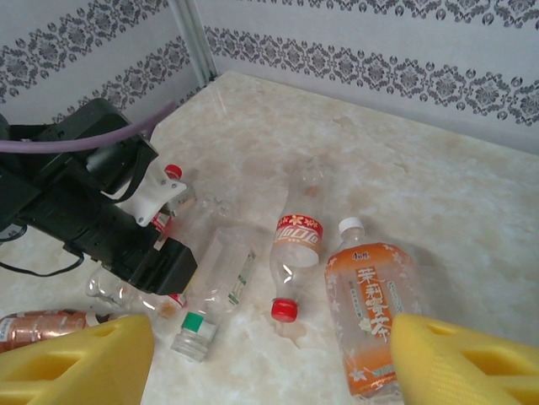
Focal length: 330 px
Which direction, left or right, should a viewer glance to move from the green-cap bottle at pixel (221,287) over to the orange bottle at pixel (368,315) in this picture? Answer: right
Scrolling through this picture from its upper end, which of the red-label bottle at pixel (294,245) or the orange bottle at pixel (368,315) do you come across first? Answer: the red-label bottle
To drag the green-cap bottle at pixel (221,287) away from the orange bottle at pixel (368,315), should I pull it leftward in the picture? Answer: yes
